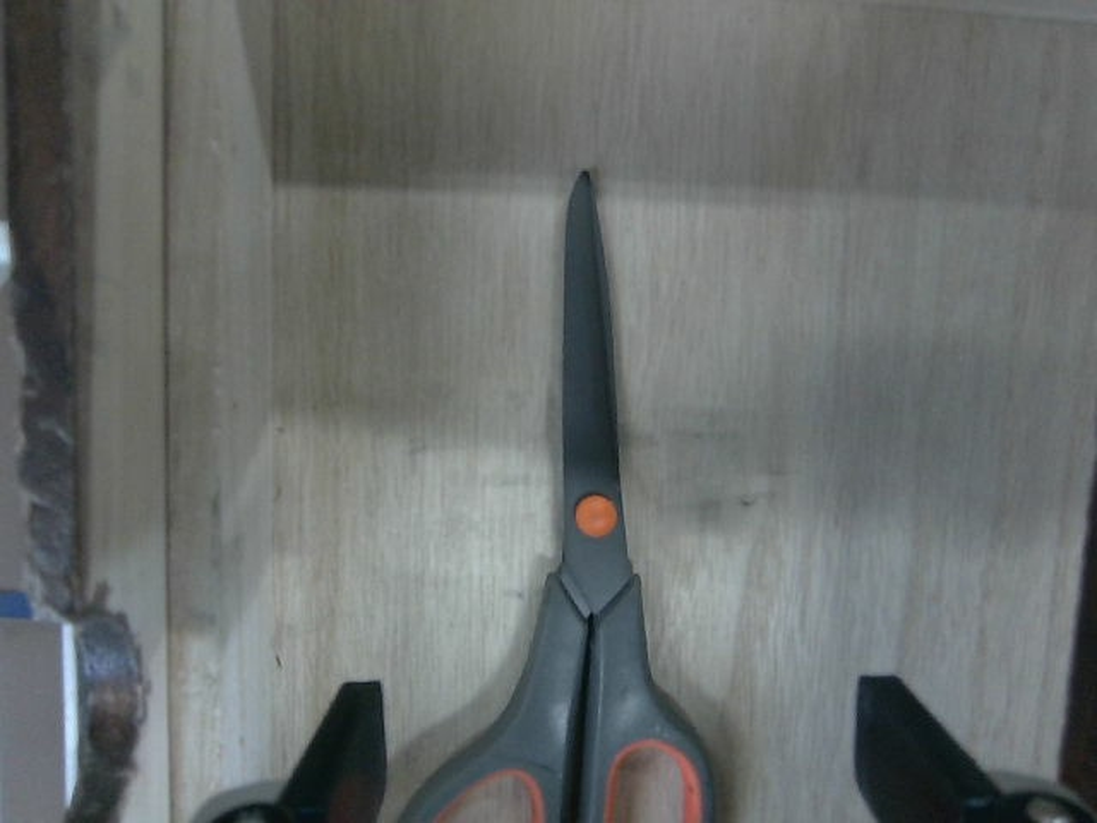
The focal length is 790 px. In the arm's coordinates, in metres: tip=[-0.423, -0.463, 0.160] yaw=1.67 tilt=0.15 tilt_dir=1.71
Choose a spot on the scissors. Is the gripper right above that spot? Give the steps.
Scissors: pixel (588, 707)
Spot straight below the gripper: (583, 638)
Gap right in the picture ~ 0.001 m
Gap up in the picture ~ -0.017 m
Picture right, in the arm's axes = (cos(yaw), sin(yaw)) = (cos(1.67), sin(1.67)) = (-0.099, 0.995)
Picture up, in the arm's axes = (-sin(yaw), cos(yaw)) = (-0.995, -0.099)
Move = gap right * picture right + gap up * picture up = 0.001 * (-0.099, 0.995) + (-0.017) * (-0.995, -0.099) = (0.017, 0.003) m
Goal = tip + move = (-0.423, -0.463) + (0.017, 0.003) = (-0.406, -0.460) m
Distance to move = sqrt(0.017**2 + 0.003**2) = 0.017 m
Lined up (within 0.02 m)? 0.017 < 0.02, so yes
